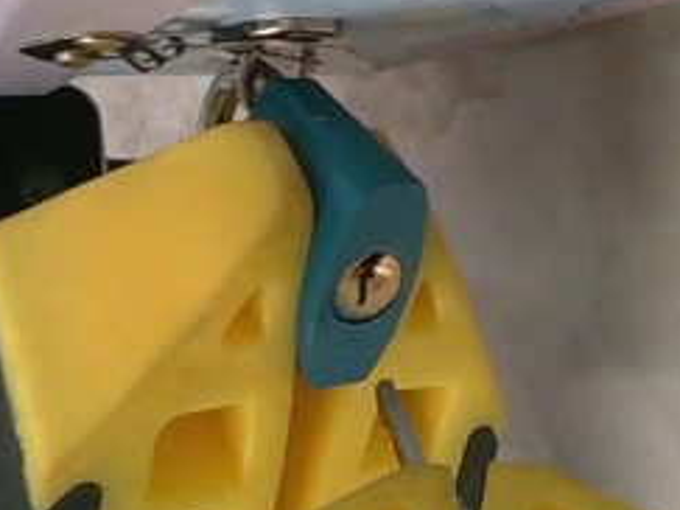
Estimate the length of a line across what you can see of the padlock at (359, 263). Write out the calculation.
Real size ≈ 2.9 cm
Endpoints: (329, 93), (377, 363)
Size in pixels = sqrt((377 - 329)^2 + (363 - 93)^2) = 274 px
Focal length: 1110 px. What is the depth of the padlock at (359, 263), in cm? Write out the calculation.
Depth = focal length * real size / size in pixels = 1110 * 2.9 / 274 = 11.7 cm
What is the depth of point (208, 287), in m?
0.11
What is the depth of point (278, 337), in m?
0.11
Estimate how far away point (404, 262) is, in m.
0.11
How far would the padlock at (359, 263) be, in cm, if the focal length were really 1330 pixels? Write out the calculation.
Depth = focal length * real size / size in pixels = 1330 * 2.9 / 274 = 14.1 cm
